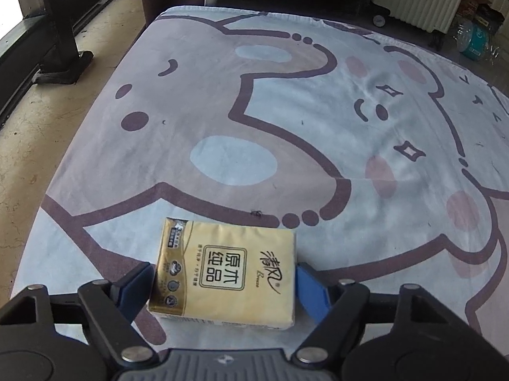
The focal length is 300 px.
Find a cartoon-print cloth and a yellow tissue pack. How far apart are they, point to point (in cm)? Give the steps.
Cartoon-print cloth: pixel (400, 169), depth ≈ 22.6 cm
Yellow tissue pack: pixel (217, 273), depth ≈ 13.8 cm
Gap across the image ≈ 16.9 cm
Depth gap = 22.6 − 13.8 = 8.8 cm
Distance = √(gap across the image² + depth gap²) = √(16.9² + 8.8²) = 19.1 cm
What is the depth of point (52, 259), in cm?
18.0
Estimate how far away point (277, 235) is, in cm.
14.4
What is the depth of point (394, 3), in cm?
76.6
